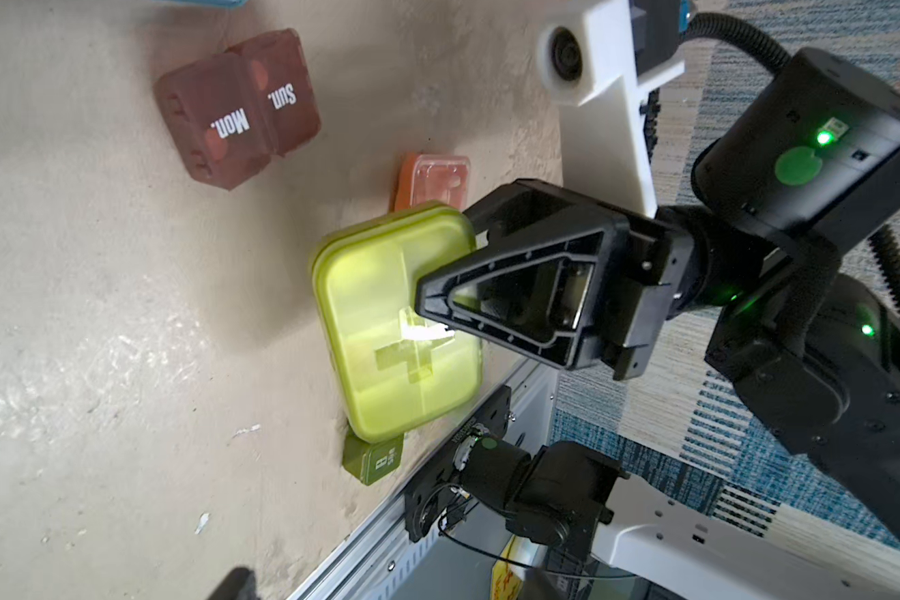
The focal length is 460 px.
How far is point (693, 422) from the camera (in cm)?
64.1
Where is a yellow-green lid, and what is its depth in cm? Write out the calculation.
Pixel: (407, 364)
Opposite edges: (381, 218), (435, 417)
Apparent size = √((435 − 381)² + (417 − 218)²) = 206 px
True size ≈ 9.3 cm
Depth = focal length × true size ÷ apparent size = 460 × 9.3 ÷ 206 = 20.8 cm
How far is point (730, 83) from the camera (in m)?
0.49
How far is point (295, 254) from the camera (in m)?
0.23
